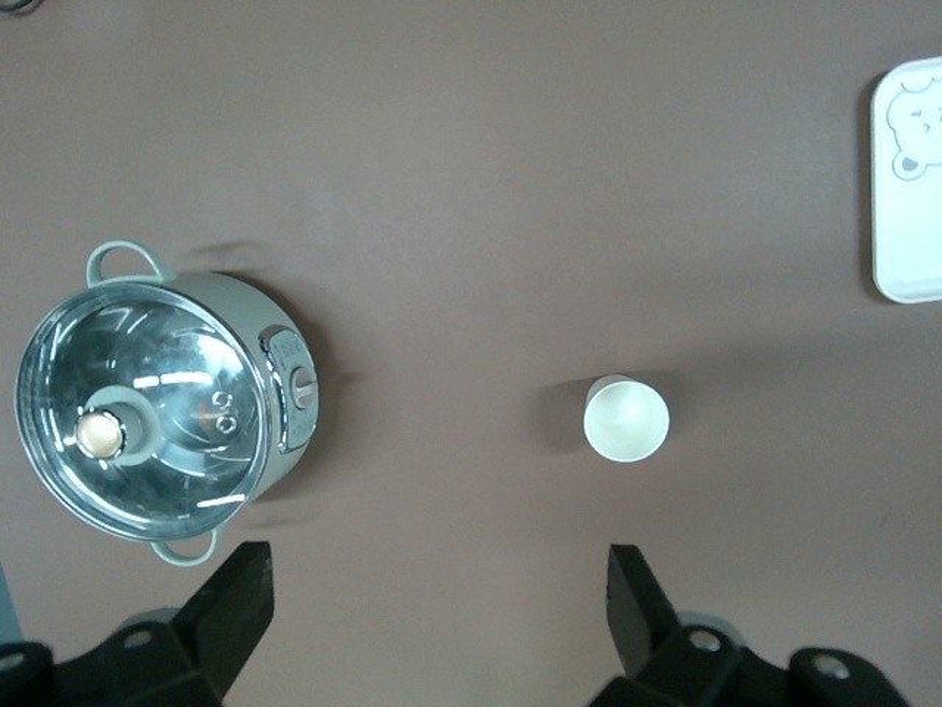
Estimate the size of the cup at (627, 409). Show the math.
Physical span: about 7.9 cm
Edges: (627, 377), (627, 461)
Apparent span = 461 - 377 = 84 px
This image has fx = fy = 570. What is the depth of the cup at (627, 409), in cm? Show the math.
Distance = focal length * physical span / apparent span = 570 * 7.9 / 84 = 53.6 cm
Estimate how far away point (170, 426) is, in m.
0.509
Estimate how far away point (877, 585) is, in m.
0.615
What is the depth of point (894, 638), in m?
0.623
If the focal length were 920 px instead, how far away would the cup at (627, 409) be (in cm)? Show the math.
Distance = focal length * physical span / apparent span = 920 * 7.9 / 84 = 86.5 cm
